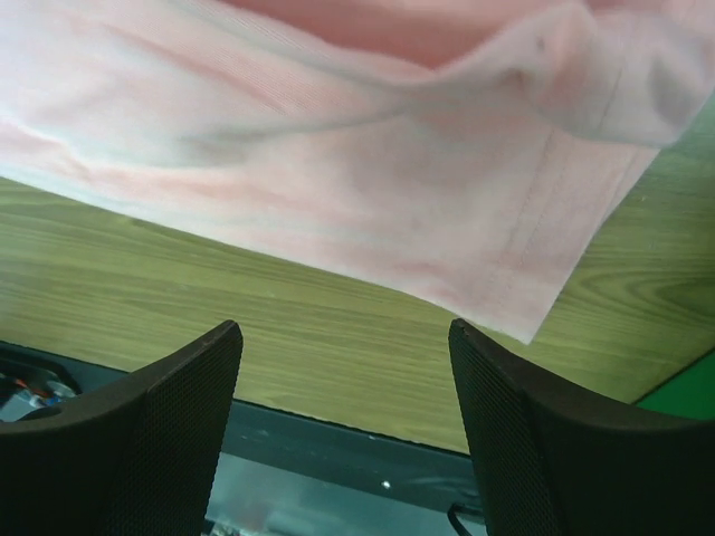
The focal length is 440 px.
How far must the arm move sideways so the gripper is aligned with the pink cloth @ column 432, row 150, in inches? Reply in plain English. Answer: Laterally, the pink cloth @ column 432, row 150 lies away from the gripper tips by 1.2 inches right.
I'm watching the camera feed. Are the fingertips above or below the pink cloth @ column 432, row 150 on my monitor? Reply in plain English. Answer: In the photo, the fingertips are below the pink cloth @ column 432, row 150.
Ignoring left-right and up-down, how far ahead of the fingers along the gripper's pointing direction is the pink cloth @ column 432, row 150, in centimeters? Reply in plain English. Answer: The axial distance from the jaws to the pink cloth @ column 432, row 150 is 4.9 centimeters.
